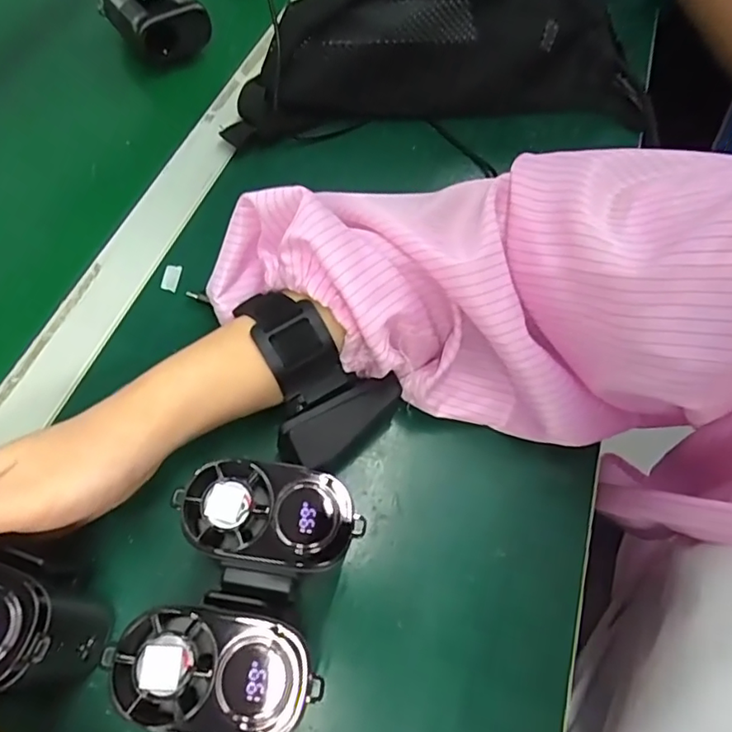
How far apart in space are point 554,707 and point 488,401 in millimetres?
145

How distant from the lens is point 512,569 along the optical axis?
0.951ft

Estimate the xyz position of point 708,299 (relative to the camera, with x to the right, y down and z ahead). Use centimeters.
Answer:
(13.2, -2.6, 21.8)

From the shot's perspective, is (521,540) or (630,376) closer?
(630,376)

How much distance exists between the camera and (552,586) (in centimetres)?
28.5

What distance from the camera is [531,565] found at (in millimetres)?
290

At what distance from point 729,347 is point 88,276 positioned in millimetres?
350

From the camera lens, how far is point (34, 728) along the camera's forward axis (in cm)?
23.8

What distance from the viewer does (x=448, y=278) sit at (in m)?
0.263

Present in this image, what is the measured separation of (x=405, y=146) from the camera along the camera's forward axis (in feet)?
1.387

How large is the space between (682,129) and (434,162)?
29.3 centimetres

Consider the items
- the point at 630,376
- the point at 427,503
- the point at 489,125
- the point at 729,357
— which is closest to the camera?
the point at 729,357

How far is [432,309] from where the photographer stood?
0.292 meters

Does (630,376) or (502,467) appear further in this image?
(502,467)

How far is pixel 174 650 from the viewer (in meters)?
0.190

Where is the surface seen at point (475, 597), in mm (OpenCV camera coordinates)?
(54, 115, 284)

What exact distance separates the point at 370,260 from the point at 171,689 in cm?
19.2

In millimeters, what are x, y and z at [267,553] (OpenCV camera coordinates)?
(-37, 69, 206)

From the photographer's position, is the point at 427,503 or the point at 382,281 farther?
the point at 427,503

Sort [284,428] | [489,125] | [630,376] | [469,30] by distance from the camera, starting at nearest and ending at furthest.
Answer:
[630,376]
[284,428]
[469,30]
[489,125]

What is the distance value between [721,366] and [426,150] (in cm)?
28.3

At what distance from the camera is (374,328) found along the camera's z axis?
26.3 centimetres

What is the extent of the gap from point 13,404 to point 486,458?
272mm
